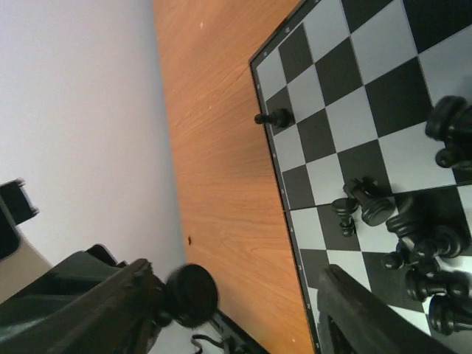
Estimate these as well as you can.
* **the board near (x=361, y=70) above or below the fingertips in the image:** above
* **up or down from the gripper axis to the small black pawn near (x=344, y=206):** down
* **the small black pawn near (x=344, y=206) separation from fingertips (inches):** 4.0
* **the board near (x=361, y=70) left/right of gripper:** right
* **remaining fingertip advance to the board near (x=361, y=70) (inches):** 4.1
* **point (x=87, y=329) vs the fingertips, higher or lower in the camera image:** lower
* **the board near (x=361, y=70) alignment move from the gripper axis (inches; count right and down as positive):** [2.7, -2.0]
